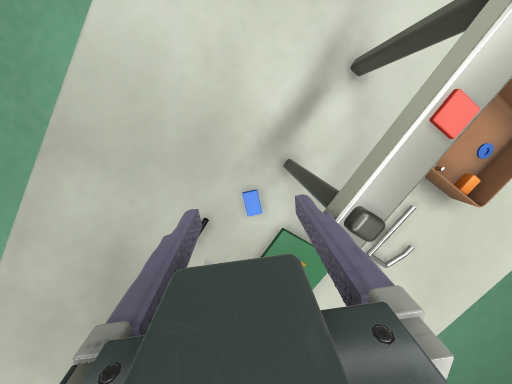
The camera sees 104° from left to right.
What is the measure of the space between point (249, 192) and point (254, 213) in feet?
0.129

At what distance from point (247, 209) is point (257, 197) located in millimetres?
27

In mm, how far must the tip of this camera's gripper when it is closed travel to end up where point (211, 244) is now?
230

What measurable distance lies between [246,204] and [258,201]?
0.83 inches

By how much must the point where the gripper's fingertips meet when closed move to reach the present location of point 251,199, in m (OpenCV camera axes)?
(-0.001, -0.003, 0.172)

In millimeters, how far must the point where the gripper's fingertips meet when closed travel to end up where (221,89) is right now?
211

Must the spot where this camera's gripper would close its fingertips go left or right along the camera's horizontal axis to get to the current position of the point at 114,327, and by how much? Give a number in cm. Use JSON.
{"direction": "left", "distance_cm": 4.1}

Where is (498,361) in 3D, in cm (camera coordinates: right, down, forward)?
(223.2, 156.0, 185.2)

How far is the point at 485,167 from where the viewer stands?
1.149ft

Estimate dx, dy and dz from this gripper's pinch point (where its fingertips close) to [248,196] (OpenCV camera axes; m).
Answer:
(-0.006, -0.008, 0.170)

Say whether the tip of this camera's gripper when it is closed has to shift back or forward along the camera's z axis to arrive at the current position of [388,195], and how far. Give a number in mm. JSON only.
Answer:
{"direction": "back", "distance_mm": 38}

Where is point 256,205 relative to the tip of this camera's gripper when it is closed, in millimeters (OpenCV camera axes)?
(8, 7, 176)

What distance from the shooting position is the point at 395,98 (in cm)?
31.3

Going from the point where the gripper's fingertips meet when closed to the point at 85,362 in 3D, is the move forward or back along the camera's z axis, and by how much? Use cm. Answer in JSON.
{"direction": "back", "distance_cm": 10.8}

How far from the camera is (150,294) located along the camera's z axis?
85 millimetres

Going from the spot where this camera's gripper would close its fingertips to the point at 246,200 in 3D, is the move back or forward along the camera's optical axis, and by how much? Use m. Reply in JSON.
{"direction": "forward", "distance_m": 0.172}

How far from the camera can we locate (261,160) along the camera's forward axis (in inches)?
12.93

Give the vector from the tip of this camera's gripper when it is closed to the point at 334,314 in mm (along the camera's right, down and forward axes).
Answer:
(28, 18, -112)

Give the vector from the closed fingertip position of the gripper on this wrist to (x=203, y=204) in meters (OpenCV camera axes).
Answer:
(-0.083, 0.006, 0.177)

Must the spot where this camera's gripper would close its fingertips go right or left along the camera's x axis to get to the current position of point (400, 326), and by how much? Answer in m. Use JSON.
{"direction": "right", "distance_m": 0.043}
